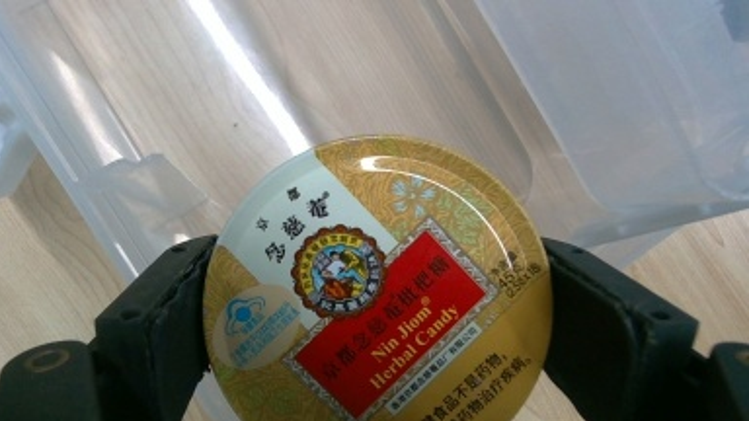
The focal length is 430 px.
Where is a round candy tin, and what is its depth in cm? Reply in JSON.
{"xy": [377, 297], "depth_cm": 7.6}
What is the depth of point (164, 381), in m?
0.069
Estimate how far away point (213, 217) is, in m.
0.207
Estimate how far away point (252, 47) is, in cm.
21.4
